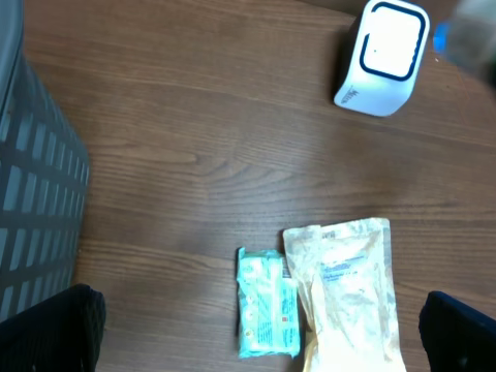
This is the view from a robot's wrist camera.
**Question:** Suppose the white barcode scanner is dragged straight away from the teal packet at [266, 284]. Which way does it move in the camera's view, left or right?
1) right
2) left
**Answer:** 1

**Question:** In Hebrew reading order, which of the white barcode scanner or the teal packet at [266, 284] would be read first?
1) the white barcode scanner
2) the teal packet
**Answer:** 1

**Question:** Would telling the robot to swing its gripper rightward in the camera frame send it away from it or toward it, with respect to the beige pouch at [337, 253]?
1) away from it
2) toward it
**Answer:** 2

**Question:** Suppose the photo is turned upside down. Does the white barcode scanner end up nearer the bottom than the teal packet at [266, 284]?
1) yes
2) no
**Answer:** 1

**Question:** If you faced the camera, which of your ears, right or left, would be nearer to the beige pouch?
1) left
2) right
**Answer:** 1

